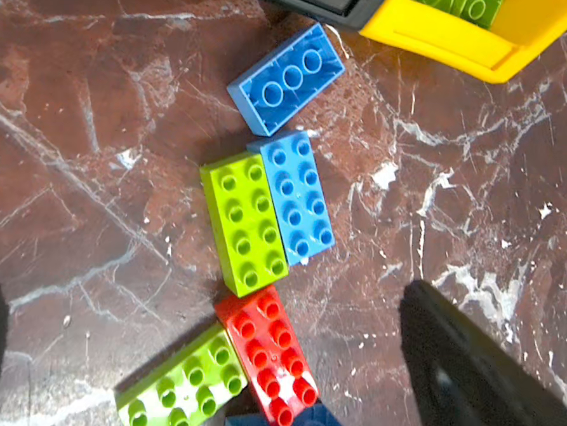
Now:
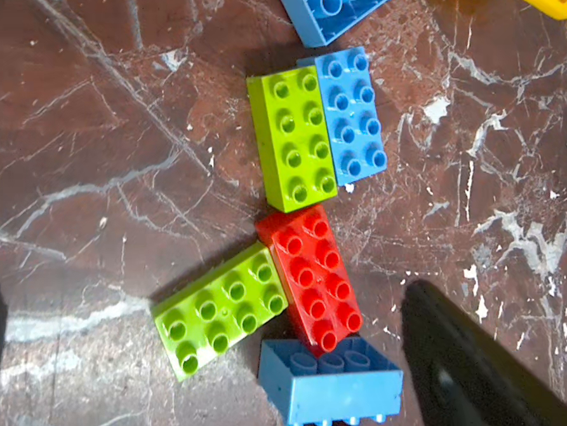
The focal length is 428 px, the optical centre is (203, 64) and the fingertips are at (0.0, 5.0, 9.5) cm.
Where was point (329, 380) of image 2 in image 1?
out of view
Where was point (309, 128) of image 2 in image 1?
[257, 214]
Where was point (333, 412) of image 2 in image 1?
out of view
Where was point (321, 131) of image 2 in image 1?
[269, 216]
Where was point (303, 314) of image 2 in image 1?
[261, 392]
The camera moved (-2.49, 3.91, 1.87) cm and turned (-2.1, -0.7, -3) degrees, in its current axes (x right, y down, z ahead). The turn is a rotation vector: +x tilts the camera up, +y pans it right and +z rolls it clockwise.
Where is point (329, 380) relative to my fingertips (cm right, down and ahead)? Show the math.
In image 1: out of view, so can't triangulate
Depth by eye ≈ 20.0 cm
Right of the camera ≈ 5.9 cm
Down from the camera ≈ 13.9 cm
From the fingertips = (right, down, depth) − fingertips = (5.9, 13.9, 20.0) − (0.0, 5.0, 9.5) = (5.9, 8.9, 10.5) cm
Between the fingers? no
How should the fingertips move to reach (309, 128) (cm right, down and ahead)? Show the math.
In image 1: (257, 214)
Lens distortion: small, but non-square pixels can throw off triangulation
Depth by eye ≈ 21.6 cm
Right of the camera ≈ 5.4 cm
Down from the camera ≈ 3.0 cm
From the fingertips = (right, down, depth) − fingertips = (5.4, 3.0, 21.6) − (0.0, 5.0, 9.5) = (5.4, -2.0, 12.1) cm
Between the fingers? no
